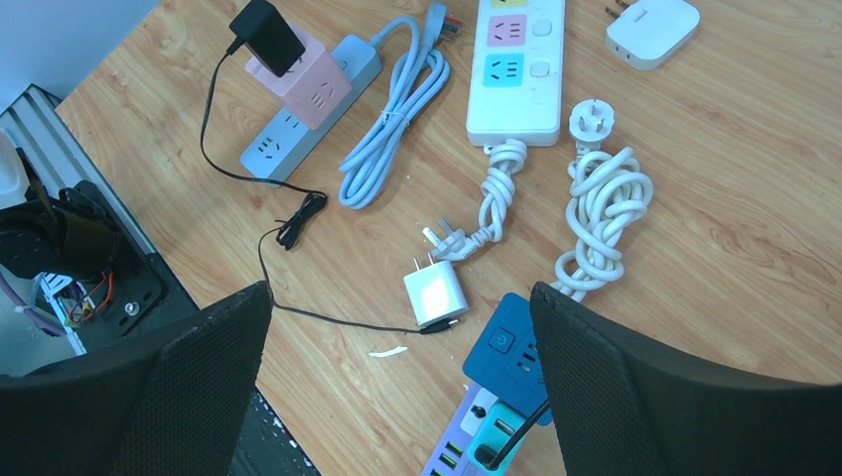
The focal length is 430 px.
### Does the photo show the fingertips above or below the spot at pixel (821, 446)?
In the photo, the fingertips are above the spot at pixel (821, 446).

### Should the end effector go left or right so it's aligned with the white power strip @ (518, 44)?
Right, as far as I can tell.

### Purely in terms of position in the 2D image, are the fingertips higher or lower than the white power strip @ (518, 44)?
The fingertips are lower in the 2D image.

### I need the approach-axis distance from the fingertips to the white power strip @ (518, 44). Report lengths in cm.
Around 29.6 centimeters forward.

